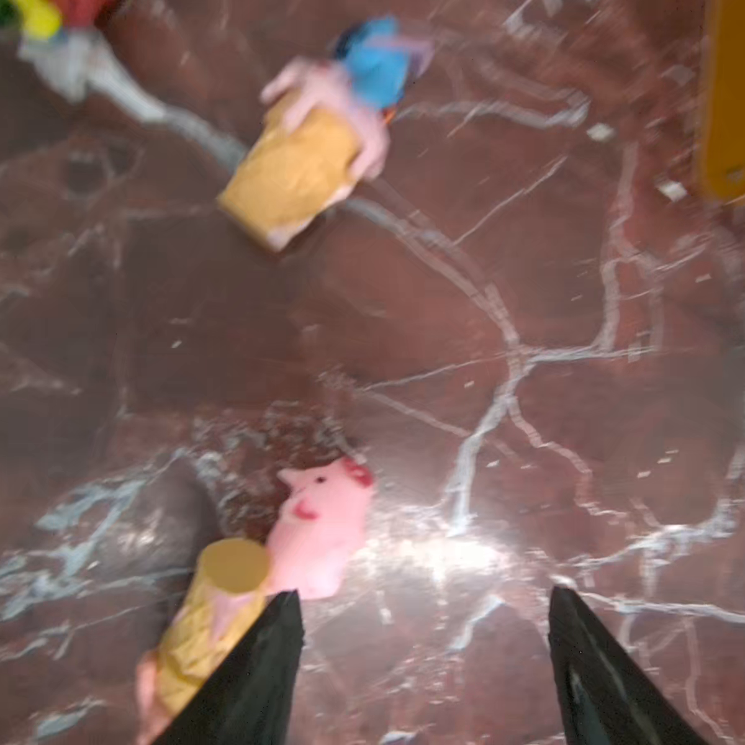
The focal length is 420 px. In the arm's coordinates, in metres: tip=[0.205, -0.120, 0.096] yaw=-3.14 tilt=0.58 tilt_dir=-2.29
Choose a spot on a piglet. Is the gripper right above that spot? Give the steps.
Piglet: at (315, 539)
Going straight down, the gripper lands at: (363, 521)
Gap right in the picture ~ -0.016 m
Gap up in the picture ~ -0.002 m
Picture right, in the arm's axes = (cos(yaw), sin(yaw)) = (cos(-3.14), sin(-3.14)) = (-1.000, -0.002)
Picture up, in the arm's axes = (-sin(yaw), cos(yaw)) = (0.002, -1.000)
Move = gap right * picture right + gap up * picture up = -0.016 * (-1.000, -0.002) + (-0.002) * (0.002, -1.000) = (0.016, 0.002) m
Goal = tip + move = (0.205, -0.120) + (0.016, 0.002) = (0.221, -0.118) m
Length of the move = sqrt(0.016**2 + 0.002**2) = 0.016 m
Lined up (within 0.02 m)? 0.016 < 0.02, so yes
